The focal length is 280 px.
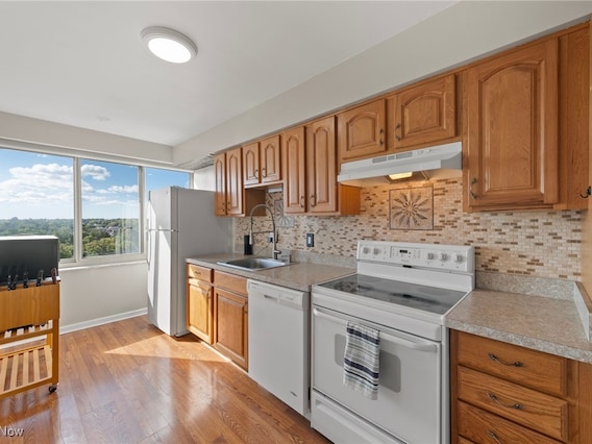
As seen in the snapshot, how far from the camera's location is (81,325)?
11.1ft

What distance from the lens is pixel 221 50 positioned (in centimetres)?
183

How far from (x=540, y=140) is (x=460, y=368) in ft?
3.61

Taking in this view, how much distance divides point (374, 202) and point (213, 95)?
1727 millimetres

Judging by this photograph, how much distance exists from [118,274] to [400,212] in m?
3.63

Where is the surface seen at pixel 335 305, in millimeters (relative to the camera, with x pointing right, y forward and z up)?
(233, 1623, -496)

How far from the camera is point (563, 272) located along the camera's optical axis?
4.57 feet

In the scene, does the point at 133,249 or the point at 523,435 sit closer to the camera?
the point at 523,435

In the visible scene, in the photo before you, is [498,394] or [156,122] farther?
[156,122]

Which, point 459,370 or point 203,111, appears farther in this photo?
point 203,111

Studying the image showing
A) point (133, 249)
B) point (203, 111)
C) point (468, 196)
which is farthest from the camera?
point (133, 249)

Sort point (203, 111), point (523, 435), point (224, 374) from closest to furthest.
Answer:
point (523, 435), point (224, 374), point (203, 111)

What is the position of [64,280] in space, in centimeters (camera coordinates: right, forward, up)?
(-272, 327, -69)

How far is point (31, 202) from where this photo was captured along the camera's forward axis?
3.17 metres

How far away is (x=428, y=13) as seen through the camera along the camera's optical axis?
152cm

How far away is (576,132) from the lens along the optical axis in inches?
46.8

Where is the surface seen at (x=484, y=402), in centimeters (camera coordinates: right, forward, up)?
(78, 114, -75)

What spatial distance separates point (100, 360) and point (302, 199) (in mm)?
2449

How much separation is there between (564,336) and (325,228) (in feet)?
5.68

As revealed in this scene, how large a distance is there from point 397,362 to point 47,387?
270 centimetres

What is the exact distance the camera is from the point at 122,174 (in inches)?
151

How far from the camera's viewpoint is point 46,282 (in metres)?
2.16

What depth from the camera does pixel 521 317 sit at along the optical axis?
1.18m
